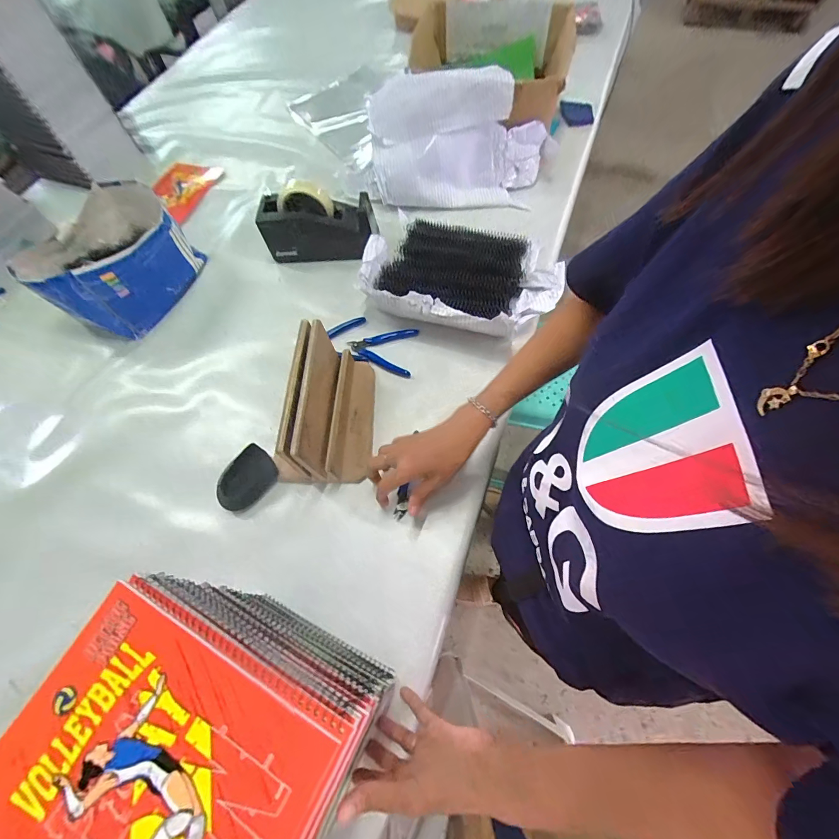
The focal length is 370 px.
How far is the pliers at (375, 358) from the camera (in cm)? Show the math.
Edge pixels: (351, 350), (418, 331)
Actual size across the view ≈ 11.9 cm
Size in pixels = √((418 - 351)² + (350 - 331)²) = 70 px
Distance from the camera = focal length × actual size / size in pixels = 370 × 11.9 / 70 = 62.9 cm
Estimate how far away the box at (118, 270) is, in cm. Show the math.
Edge pixels: (33, 292), (152, 190)
Actual size across the view ≈ 27.9 cm
Size in pixels = √((152 - 33)² + (292 - 190)²) = 157 px
Distance from the camera = focal length × actual size / size in pixels = 370 × 27.9 / 157 = 65.8 cm
